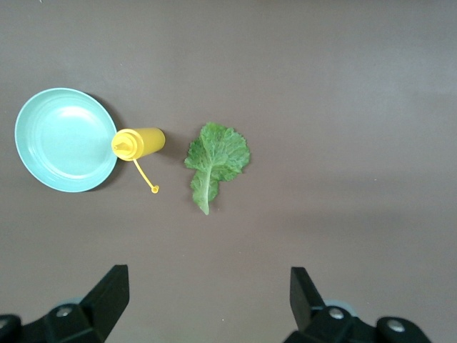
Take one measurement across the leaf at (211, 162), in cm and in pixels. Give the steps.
True size ~ 14.0 cm
Edge pixels: (191, 188), (236, 132)
Size in pixels = sqrt((236 - 191)**2 + (188 - 132)**2) = 72 px
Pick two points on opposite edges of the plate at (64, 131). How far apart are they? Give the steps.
True size ~ 19.7 cm
Edge pixels: (66, 88), (66, 191)
Size in pixels = 191 - 88 = 103 px
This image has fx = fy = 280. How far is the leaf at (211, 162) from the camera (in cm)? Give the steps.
Distance from the camera = focal length * true size / size in pixels = 280 * 14.0 / 72 = 54.4 cm
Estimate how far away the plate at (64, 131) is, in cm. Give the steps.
Distance from the camera = focal length * true size / size in pixels = 280 * 19.7 / 103 = 53.6 cm
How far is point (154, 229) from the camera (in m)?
0.580
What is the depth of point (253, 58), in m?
0.511
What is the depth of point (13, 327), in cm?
9.8
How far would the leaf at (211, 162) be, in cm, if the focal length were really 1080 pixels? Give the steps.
Distance from the camera = focal length * true size / size in pixels = 1080 * 14.0 / 72 = 210.0 cm
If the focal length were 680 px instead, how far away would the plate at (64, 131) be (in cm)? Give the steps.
Distance from the camera = focal length * true size / size in pixels = 680 * 19.7 / 103 = 130.1 cm
